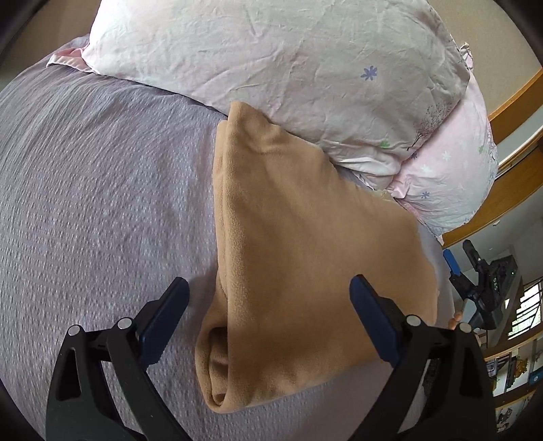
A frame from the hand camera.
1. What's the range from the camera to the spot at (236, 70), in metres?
about 0.150 metres
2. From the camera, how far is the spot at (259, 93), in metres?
about 0.174 metres
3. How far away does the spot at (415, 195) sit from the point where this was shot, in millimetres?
about 391 millimetres
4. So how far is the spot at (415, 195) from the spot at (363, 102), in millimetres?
about 309 millimetres
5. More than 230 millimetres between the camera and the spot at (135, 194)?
no
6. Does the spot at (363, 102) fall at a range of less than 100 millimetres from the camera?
no
